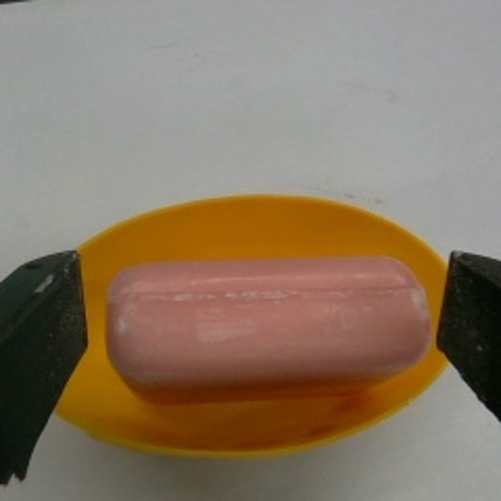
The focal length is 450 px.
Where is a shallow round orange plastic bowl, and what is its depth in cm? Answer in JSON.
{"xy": [245, 226], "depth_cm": 15.1}
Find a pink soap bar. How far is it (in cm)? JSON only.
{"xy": [251, 328], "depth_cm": 10.2}
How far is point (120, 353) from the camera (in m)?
0.10
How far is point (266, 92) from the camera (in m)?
0.24
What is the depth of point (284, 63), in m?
0.26
